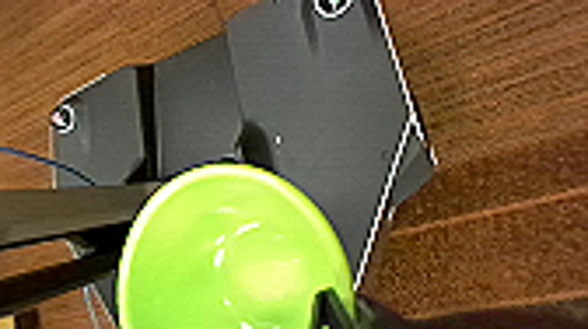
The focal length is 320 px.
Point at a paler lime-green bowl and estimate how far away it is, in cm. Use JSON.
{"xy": [232, 253], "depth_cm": 16.7}
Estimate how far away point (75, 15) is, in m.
0.970
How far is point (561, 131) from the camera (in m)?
0.568
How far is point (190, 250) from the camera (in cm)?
15.8
